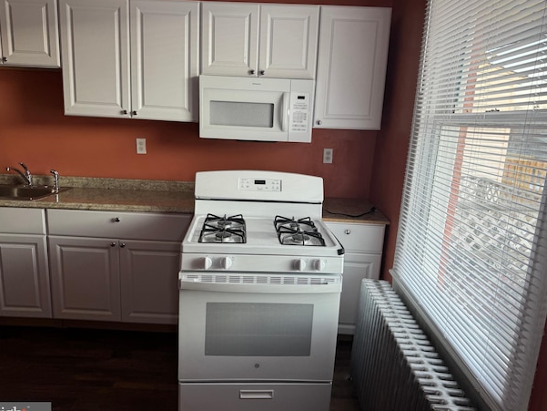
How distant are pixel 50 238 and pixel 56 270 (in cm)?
20

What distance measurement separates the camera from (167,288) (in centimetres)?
240

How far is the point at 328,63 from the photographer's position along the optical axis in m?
2.35

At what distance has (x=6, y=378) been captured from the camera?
2.06m

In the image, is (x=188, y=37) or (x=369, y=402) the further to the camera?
(x=188, y=37)

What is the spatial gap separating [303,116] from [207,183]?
70 cm

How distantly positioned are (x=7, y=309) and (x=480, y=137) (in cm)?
274

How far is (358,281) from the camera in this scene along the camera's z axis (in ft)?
8.03

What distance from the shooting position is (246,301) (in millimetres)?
1701

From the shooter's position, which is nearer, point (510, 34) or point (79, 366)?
point (510, 34)

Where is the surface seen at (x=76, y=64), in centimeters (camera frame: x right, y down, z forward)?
(-117, -84, 234)

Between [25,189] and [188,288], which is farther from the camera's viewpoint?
[25,189]

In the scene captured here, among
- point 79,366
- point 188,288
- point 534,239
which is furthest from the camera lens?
point 79,366

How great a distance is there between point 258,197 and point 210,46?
931 millimetres

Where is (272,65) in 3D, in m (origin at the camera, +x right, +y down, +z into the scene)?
(-0.01, -0.83, 2.34)

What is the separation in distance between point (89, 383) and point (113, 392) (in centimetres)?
16

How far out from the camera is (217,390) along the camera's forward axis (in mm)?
1790

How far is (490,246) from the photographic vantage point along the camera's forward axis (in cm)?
123

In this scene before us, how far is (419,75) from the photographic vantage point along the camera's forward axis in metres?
1.96

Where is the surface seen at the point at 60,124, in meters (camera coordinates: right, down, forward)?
(-1.47, -0.56, 2.71)

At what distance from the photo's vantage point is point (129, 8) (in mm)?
2273

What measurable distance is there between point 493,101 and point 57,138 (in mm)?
2646

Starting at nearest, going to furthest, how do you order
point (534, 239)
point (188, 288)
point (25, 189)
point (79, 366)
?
point (534, 239)
point (188, 288)
point (79, 366)
point (25, 189)
